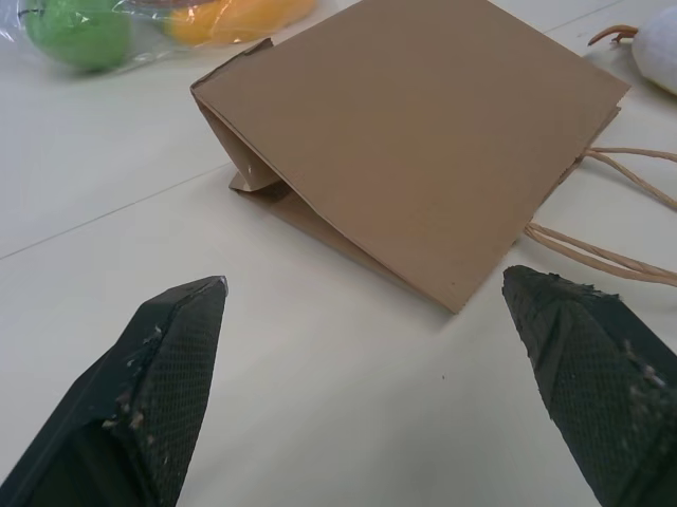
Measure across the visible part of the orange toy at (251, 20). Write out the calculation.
Actual size ~ 12.0 cm
Edge pixels: (166, 24), (298, 19)
Apparent size = sqrt((298 - 166)**2 + (24 - 19)**2) = 132 px
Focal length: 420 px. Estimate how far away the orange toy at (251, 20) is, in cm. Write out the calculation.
Depth = focal length * actual size / apparent size = 420 * 12.0 / 132 = 38.2 cm
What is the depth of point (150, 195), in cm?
26.7
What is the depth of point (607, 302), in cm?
7.2
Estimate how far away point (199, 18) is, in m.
0.37
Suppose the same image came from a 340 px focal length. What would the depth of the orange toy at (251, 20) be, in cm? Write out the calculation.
Depth = focal length * actual size / apparent size = 340 * 12.0 / 132 = 30.9 cm
